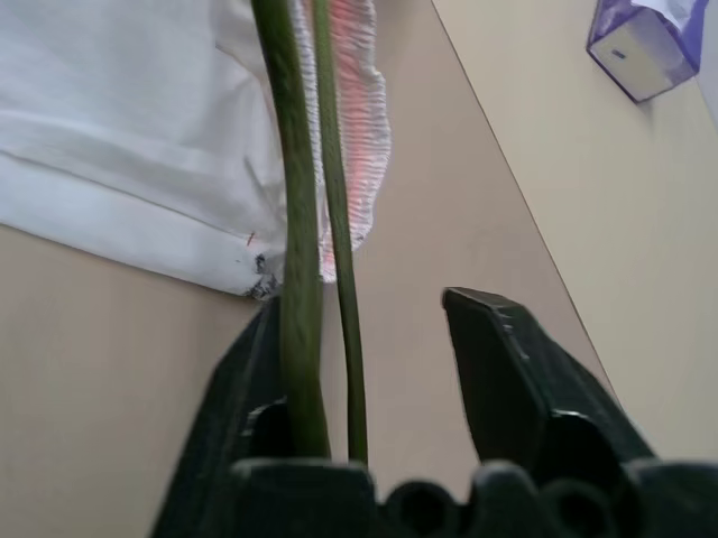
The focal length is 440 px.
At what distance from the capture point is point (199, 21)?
239 mm

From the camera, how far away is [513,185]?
34.8cm

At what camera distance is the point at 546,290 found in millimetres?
347

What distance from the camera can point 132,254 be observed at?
180 millimetres

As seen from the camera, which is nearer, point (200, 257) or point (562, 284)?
point (200, 257)

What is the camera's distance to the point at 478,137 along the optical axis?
334 millimetres

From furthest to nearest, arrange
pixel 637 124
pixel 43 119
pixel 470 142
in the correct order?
pixel 637 124, pixel 470 142, pixel 43 119

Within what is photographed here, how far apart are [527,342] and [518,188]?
30.9 cm

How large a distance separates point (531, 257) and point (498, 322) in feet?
0.965

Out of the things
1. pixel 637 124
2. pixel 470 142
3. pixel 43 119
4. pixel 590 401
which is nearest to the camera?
pixel 590 401

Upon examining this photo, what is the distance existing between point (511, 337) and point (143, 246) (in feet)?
0.523

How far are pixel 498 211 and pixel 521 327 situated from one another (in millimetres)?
276

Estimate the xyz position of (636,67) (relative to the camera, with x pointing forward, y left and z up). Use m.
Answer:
(0.433, -0.279, 0.197)

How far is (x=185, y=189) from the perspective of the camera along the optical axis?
0.202m

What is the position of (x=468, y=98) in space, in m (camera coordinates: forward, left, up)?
(0.337, -0.087, 0.129)

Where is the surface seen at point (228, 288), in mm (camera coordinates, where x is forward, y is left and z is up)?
(204, 58, -10)

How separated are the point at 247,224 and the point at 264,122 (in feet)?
0.188

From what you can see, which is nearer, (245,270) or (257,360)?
(257,360)

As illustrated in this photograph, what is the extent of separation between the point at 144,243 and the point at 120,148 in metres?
0.041

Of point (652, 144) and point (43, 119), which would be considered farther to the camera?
point (652, 144)

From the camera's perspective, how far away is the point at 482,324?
0.254 feet

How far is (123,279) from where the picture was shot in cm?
19.4

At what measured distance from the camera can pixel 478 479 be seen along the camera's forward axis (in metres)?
0.061
